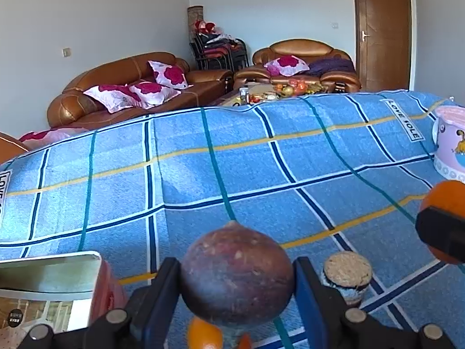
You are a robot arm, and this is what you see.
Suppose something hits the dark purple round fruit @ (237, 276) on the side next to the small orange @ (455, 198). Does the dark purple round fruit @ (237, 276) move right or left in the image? left
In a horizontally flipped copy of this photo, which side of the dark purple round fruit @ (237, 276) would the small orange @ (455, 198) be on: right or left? left
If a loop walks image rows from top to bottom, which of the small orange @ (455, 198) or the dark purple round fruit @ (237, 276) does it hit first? the small orange
